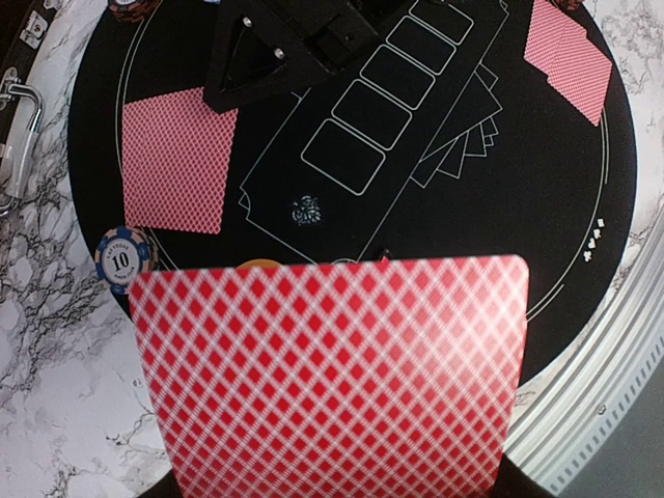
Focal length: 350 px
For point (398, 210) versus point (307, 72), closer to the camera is point (307, 72).
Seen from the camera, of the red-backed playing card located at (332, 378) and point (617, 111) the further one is point (617, 111).
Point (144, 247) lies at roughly 7.3 inches from the camera.
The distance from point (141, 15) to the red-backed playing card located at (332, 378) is 11.2 inches.
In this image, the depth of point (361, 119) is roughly 8.5 inches.
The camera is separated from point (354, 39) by 4.7 inches.
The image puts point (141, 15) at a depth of 7.5 inches.
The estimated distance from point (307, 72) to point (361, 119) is 3.2 inches.
